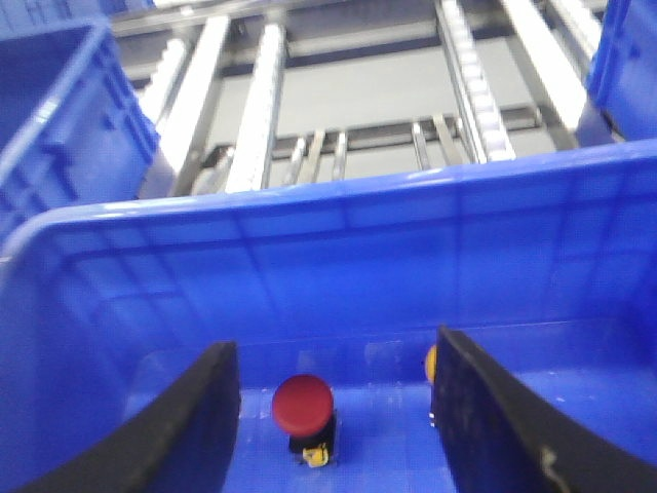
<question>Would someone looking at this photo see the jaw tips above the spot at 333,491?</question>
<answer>yes</answer>
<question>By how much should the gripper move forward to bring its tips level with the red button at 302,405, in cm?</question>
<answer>15.2 cm</answer>
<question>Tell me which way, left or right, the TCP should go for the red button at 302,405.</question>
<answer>left</answer>
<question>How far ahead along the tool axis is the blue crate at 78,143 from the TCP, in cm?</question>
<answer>37.2 cm</answer>
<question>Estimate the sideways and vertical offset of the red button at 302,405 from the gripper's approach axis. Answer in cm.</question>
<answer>left by 1.7 cm; down by 13.3 cm</answer>
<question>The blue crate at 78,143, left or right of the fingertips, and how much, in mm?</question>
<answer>left by 229 mm</answer>
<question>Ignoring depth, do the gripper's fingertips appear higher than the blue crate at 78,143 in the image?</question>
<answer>no</answer>
